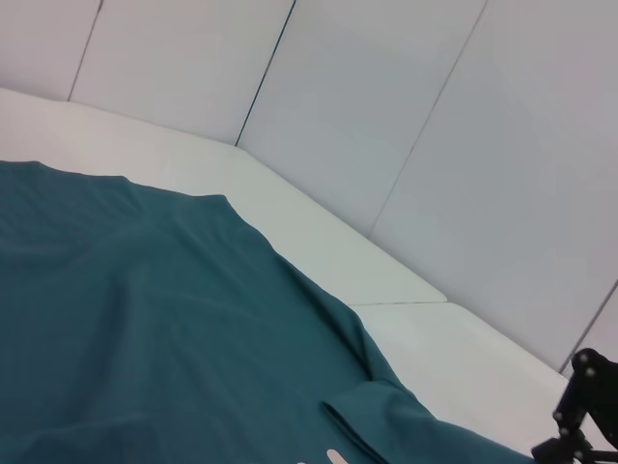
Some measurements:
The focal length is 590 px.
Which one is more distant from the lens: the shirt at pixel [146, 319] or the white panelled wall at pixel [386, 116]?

My answer is the white panelled wall.

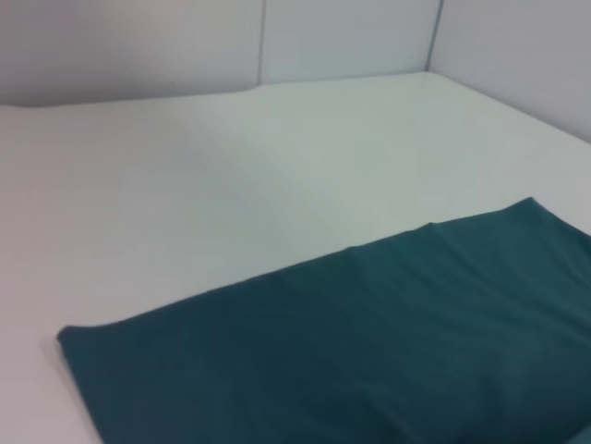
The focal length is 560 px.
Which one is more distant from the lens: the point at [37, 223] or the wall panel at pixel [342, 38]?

My answer is the wall panel at pixel [342, 38].

